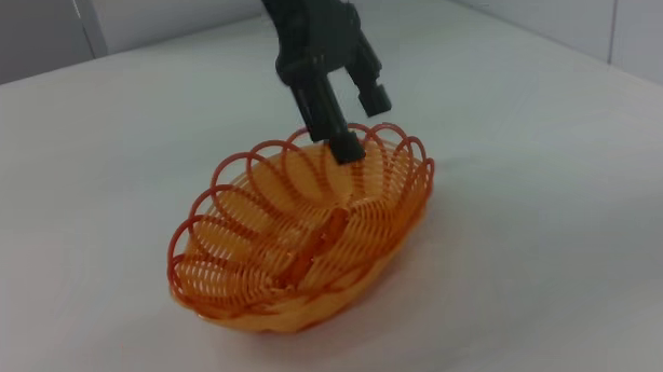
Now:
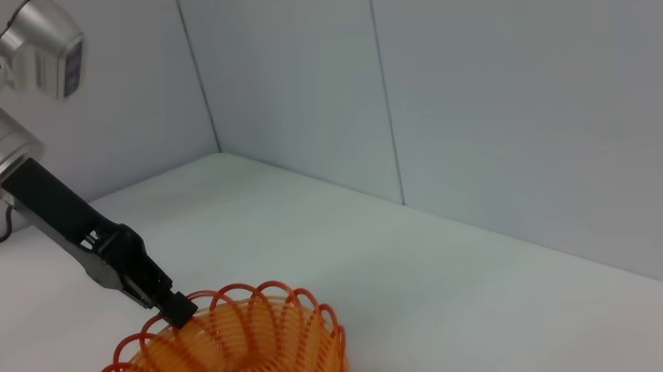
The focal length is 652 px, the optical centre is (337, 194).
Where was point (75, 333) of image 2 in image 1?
[252, 134]
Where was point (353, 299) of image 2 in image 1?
[542, 152]
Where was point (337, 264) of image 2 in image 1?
[525, 114]
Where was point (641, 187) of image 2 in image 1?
out of view
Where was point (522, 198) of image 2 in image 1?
out of view
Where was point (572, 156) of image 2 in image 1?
out of view
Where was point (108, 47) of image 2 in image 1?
out of view
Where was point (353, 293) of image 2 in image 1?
[542, 147]
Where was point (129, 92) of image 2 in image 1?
out of view
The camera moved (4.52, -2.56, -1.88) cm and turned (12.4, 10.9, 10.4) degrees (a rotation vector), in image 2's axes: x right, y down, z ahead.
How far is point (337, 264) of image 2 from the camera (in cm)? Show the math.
Match in image 1: (525, 114)
Lens distortion: small
With the camera's turn undone = (525, 114) rotated by (-12.4, -10.9, -10.4) degrees = (391, 235)
Disparity in x = 391 − 337 = 54 px
Pixels from centre = 391 − 337 = 54 px
Depth = (focal length × move right − pixels from centre × move ahead) ÷ disparity = (652 × 4.52 − 54 × (-1.88)) ÷ 54 = (2947.04 − (-101.52)) ÷ 54 = 3048.56 ÷ 54 = 56.5 cm
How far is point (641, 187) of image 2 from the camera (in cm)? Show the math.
Match in image 1: out of view, so can't triangulate
Depth ≈ 43.7 cm
